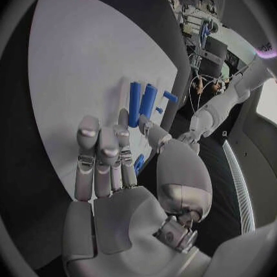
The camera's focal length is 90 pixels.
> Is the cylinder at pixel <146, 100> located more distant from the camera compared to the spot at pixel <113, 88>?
Yes.
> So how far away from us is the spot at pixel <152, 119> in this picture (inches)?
10.5 inches.
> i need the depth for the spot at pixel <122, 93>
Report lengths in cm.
13.1 centimetres.
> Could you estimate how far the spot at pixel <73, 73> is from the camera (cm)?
6.4 centimetres.
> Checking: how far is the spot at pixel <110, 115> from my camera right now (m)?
0.131 metres.
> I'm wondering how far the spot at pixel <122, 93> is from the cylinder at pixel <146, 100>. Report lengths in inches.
1.8 inches.
